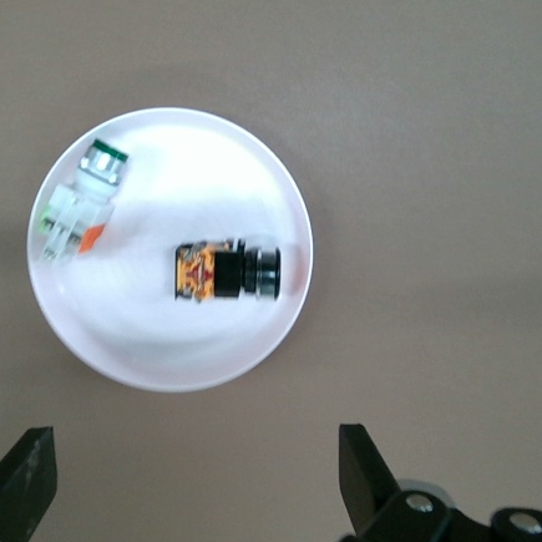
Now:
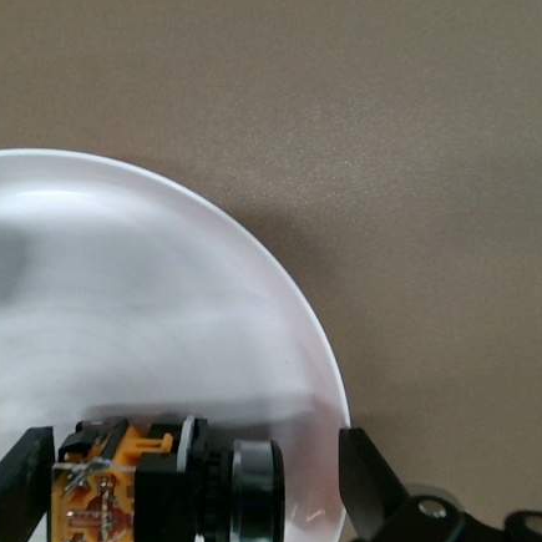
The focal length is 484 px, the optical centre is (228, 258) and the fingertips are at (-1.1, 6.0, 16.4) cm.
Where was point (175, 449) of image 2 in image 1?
[231, 247]
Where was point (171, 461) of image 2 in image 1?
[229, 250]
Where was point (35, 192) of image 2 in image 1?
[162, 129]
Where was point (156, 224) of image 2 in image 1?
[221, 146]
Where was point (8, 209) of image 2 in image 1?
[148, 138]
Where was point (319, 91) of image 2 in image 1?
[299, 77]
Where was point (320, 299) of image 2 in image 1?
[300, 183]
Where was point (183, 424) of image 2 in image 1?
[233, 240]
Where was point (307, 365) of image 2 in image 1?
[293, 215]
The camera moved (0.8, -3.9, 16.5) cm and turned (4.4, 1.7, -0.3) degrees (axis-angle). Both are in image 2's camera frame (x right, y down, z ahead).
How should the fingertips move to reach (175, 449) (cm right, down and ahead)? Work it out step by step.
Match in image 1: (231, 247)
Lens distortion: small
Corrected for the turn = (231, 247) rotated by (-4.4, -1.7, 0.3) degrees = (217, 284)
Shift in y = 284 - 449 = -165 px
Pixels from centre = 284 - 258 = 26 px
Depth = (focal length * move down - pixels from centre * move ahead) / shift = (484 * (-3.9) - 26 * 16.5) / (-165) = (-1887.6 - 429) / (-165) = -2316.6 / (-165) = 14.0 cm
Right of the camera = (x - centre x) * depth / focal length = (175 - 228) * 14.0 / 484 = -1.5 cm
Down from the camera = (y - centre y) * depth / focal length = (449 - 258) * 14.0 / 484 = 5.5 cm
From the fingertips = (right, down, depth) - fingertips = (-1.5, 5.5, 14.0) - (-1.1, 6.0, 16.4) = (-0.4, -0.5, -2.4) cm
Would closing now pinch that exact spot? yes
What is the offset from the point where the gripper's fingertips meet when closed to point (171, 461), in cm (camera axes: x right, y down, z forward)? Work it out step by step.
Match in image 1: (229, 250)
Lens distortion: small
Corrected for the turn = (229, 250) rotated by (-4.4, -1.7, 0.3) degrees = (215, 287)
Shift in y = 287 - 461 = -174 px
Pixels from centre = 287 - 258 = 29 px
Depth = (focal length * move down - pixels from centre * move ahead) / shift = (484 * (-3.9) - 29 * 16.5) / (-174) = (-1887.6 - 478.5) / (-174) = -2366.1 / (-174) = 13.6 cm
Right of the camera = (x - centre x) * depth / focal length = (171 - 228) * 13.6 / 484 = -1.6 cm
Down from the camera = (y - centre y) * depth / focal length = (461 - 258) * 13.6 / 484 = 5.7 cm
From the fingertips = (right, down, depth) - fingertips = (-1.6, 5.7, 13.6) - (-1.1, 6.0, 16.4) = (-0.5, -0.3, -2.8) cm
Would closing now pinch that exact spot? maybe
